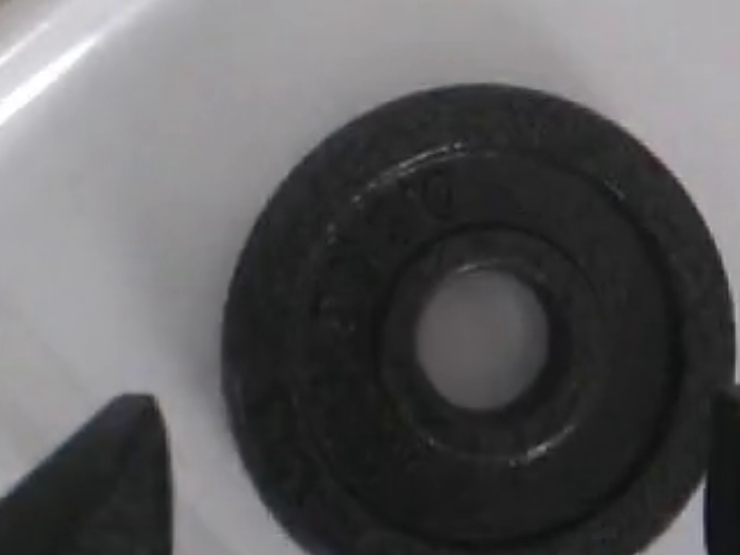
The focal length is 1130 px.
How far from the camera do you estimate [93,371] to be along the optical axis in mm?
206

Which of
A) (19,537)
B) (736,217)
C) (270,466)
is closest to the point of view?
(19,537)

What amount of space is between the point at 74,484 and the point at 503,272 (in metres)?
0.120

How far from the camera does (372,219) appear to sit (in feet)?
0.653

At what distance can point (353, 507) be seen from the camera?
7.76 inches

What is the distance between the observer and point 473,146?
0.200 meters

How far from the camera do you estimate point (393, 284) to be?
199 millimetres

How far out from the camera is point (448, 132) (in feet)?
0.656

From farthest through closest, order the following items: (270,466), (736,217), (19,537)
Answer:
1. (736,217)
2. (270,466)
3. (19,537)

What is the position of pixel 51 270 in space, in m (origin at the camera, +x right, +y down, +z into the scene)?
(-0.055, -0.002, 0.205)

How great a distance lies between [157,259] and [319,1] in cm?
5.6

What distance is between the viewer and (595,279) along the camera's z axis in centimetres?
20.5

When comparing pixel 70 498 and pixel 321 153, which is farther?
pixel 321 153

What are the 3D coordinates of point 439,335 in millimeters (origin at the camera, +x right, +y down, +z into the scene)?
(13, 10, 206)

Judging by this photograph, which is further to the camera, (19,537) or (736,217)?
(736,217)

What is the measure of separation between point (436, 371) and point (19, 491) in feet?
0.376

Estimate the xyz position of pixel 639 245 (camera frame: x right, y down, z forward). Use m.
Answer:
(0.049, -0.006, 0.206)

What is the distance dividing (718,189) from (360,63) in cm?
7.5

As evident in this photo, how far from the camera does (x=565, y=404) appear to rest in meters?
0.202

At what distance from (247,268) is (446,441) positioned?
0.149 ft

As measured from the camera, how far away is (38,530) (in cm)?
9.2
